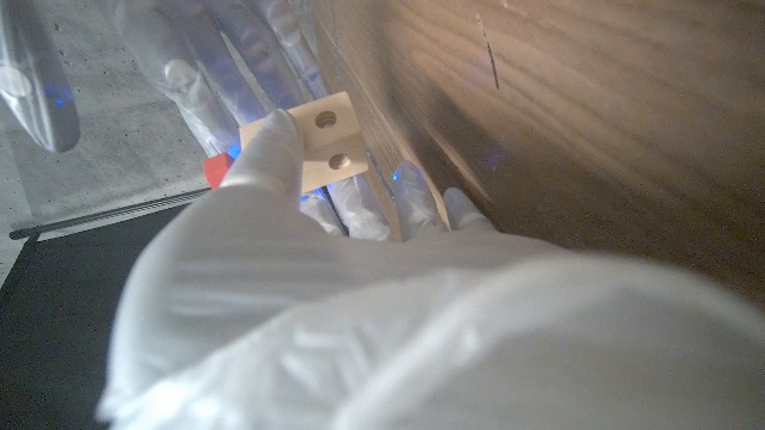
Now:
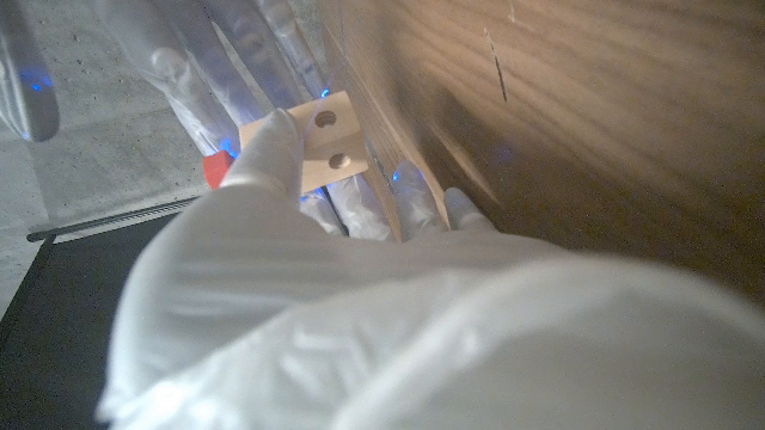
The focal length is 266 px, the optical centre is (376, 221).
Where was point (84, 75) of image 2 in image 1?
[67, 67]
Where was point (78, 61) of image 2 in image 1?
[60, 52]
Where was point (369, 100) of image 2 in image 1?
[362, 93]
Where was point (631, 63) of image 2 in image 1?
[622, 45]
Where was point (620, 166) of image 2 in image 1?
[611, 150]
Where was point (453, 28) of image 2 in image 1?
[445, 15]
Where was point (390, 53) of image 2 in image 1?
[382, 43]
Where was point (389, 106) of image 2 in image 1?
[381, 99]
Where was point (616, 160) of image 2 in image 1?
[606, 144]
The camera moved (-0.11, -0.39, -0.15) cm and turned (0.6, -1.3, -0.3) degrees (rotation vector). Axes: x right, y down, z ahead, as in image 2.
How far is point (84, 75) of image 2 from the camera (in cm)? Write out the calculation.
Match in image 1: (67, 67)
Lens distortion: small, but non-square pixels can throw off triangulation
Depth ~ 53.1 cm
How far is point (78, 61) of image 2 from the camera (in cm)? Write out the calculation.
Match in image 1: (60, 52)
Lens distortion: small, but non-square pixels can throw off triangulation
Depth ~ 51.3 cm
